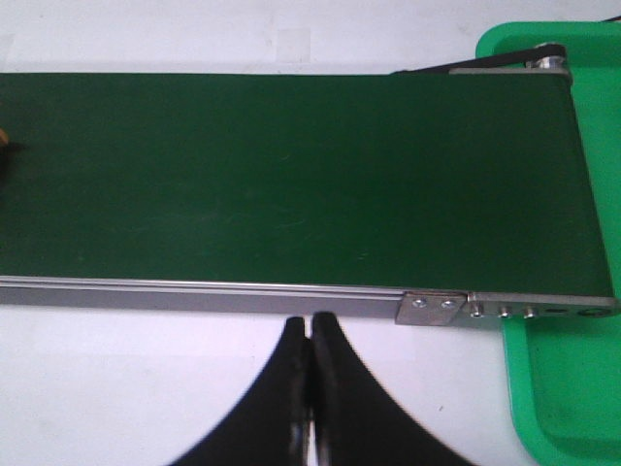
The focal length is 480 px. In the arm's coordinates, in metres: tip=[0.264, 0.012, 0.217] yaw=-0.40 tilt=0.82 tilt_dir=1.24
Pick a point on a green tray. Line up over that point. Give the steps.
Green tray: at (564, 361)
Spot straight below the gripper: (340, 407)
Error right in the image ≈ 0.141 m
Error up in the image ≈ 0.030 m
Image right, in the arm's axes = (cos(yaw), sin(yaw)) = (cos(-0.40), sin(-0.40)) = (0.921, -0.389)
Image up, in the arm's axes = (-sin(yaw), cos(yaw)) = (0.389, 0.921)
Move = error right × image right + error up × image up = 0.141 × (0.921, -0.389) + 0.030 × (0.389, 0.921) = (0.142, -0.027) m
Goal = tip + move = (0.264, 0.012) + (0.142, -0.027) = (0.406, -0.015) m
Distance to move = √(0.142² + (-0.027)²) = 0.145 m
Lined up before moving (within 0.02 m)? 0.145 ≥ 0.02, so no
